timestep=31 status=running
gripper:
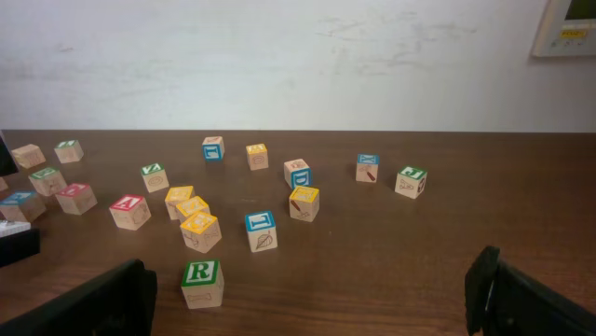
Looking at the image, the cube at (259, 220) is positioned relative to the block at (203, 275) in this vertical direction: up.
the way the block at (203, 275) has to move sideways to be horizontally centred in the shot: right.
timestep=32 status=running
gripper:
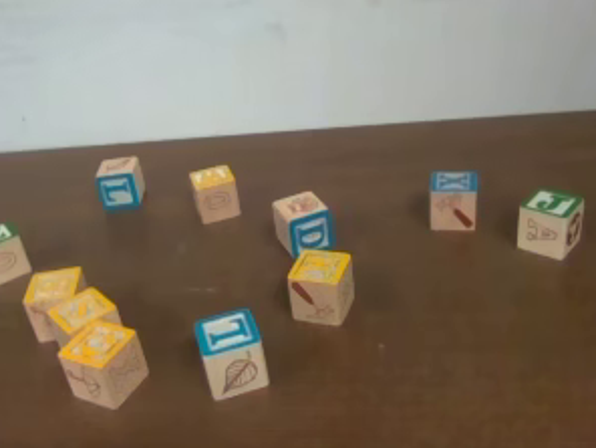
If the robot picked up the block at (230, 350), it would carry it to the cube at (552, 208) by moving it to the right in the frame.
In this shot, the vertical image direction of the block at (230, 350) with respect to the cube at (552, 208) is down.
